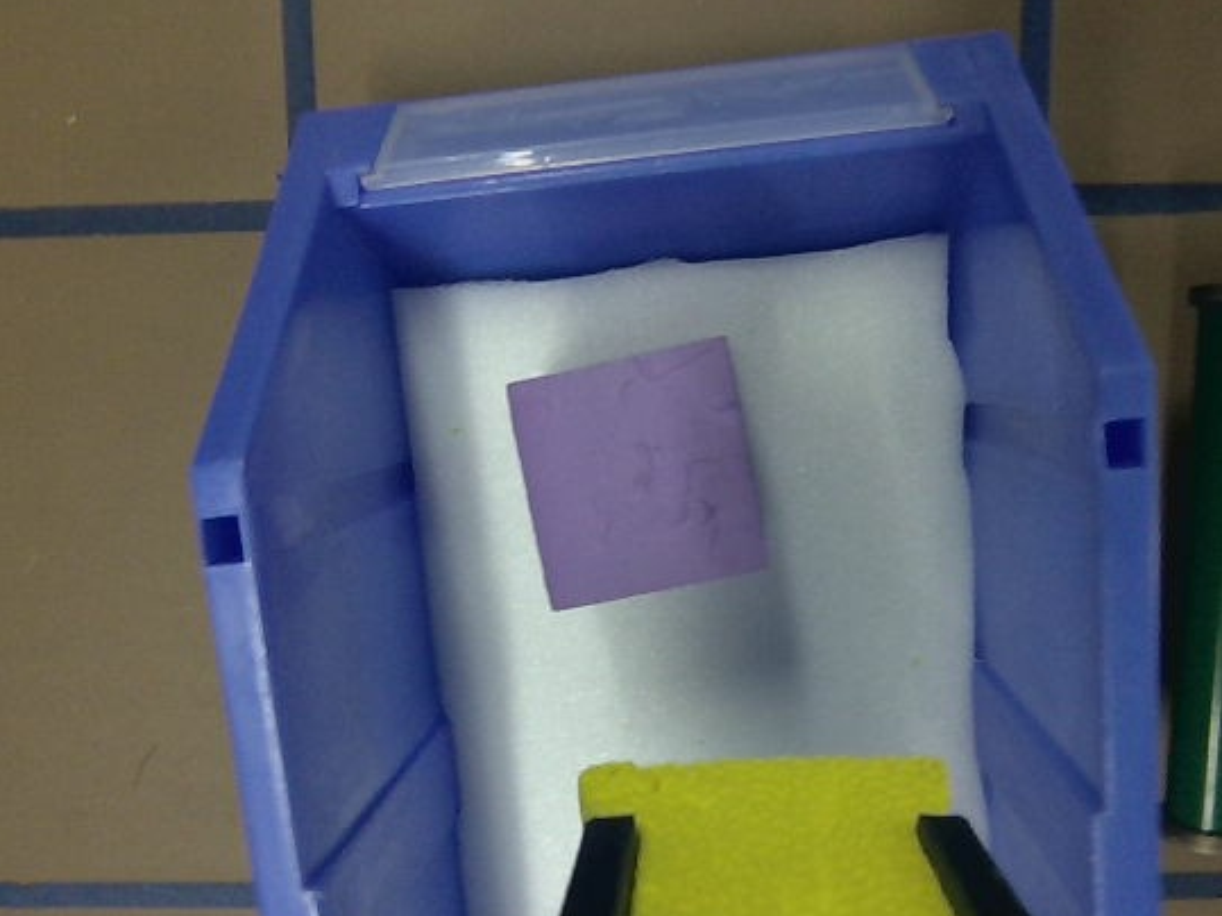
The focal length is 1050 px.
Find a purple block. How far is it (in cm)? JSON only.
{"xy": [633, 443], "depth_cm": 25.9}
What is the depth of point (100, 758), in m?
0.38
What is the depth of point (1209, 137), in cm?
33.2
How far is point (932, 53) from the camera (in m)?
0.28
